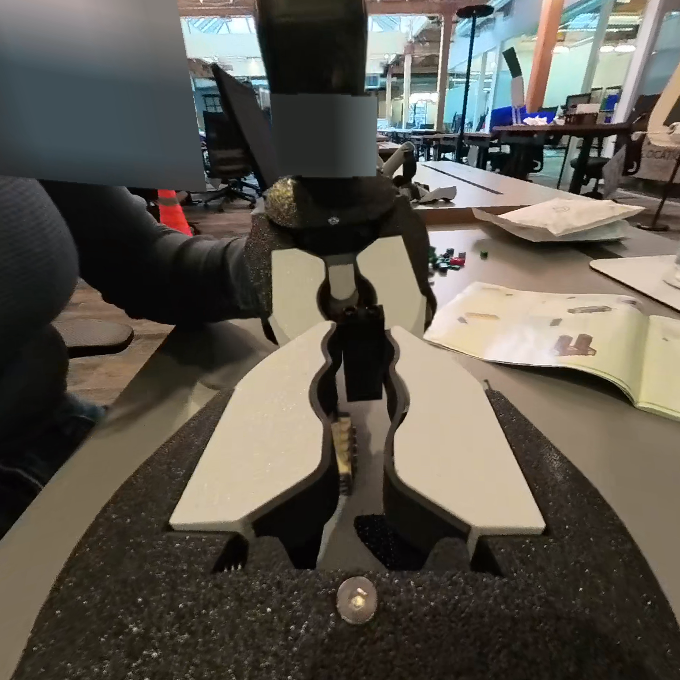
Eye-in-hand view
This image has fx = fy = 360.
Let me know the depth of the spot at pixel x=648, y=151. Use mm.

Approximately 4433 millimetres

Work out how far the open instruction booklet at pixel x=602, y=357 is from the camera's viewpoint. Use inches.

Approximately 10.6 inches

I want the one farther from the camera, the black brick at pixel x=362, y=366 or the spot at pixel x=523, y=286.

The spot at pixel x=523, y=286

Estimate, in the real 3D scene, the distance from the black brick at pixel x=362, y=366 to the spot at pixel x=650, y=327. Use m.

Approximately 0.355 metres

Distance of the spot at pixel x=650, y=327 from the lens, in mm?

Approximately 330 millimetres

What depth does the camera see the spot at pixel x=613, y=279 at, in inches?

Approximately 17.6 inches

